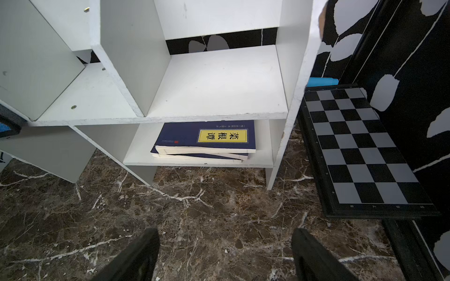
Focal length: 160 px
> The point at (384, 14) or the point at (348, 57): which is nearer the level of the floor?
the point at (348, 57)
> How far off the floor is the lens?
385 mm
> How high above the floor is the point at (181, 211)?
0 mm
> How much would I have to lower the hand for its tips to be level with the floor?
279 mm
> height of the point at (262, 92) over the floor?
244 mm
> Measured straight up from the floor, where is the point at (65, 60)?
272 mm
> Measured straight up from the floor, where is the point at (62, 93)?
245 mm
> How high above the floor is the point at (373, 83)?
54 mm
